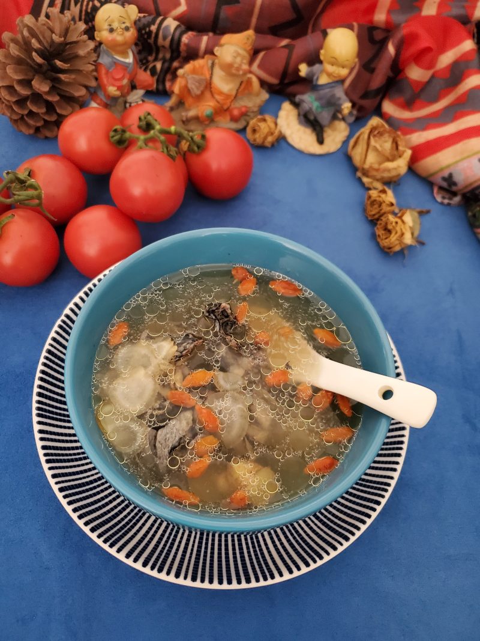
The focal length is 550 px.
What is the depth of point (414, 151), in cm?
44.0
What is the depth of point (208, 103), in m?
0.427
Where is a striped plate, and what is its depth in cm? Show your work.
Pixel: (179, 541)
Endpoints: (38, 449), (347, 546)
Apparent size = √((347 - 38)² + (546 - 449)²) = 324 px
Actual size ≈ 15.9 cm
Distance = focal length × actual size / apparent size = 550 × 15.9 / 324 = 27.0 cm
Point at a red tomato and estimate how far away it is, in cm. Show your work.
Pixel: (99, 239)
Endpoints: (66, 255), (134, 223)
Apparent size = √((134 - 66)² + (255 - 223)²) = 75 px
Actual size ≈ 4.8 cm
Distance = focal length × actual size / apparent size = 550 × 4.8 / 75 = 35.2 cm
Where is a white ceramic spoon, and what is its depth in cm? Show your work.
Pixel: (351, 379)
Endpoints: (270, 343), (431, 415)
Apparent size = √((431 - 270)² + (415 - 343)²) = 176 px
Actual size ≈ 8.1 cm
Distance = focal length × actual size / apparent size = 550 × 8.1 / 176 = 25.3 cm
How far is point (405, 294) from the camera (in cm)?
40.9
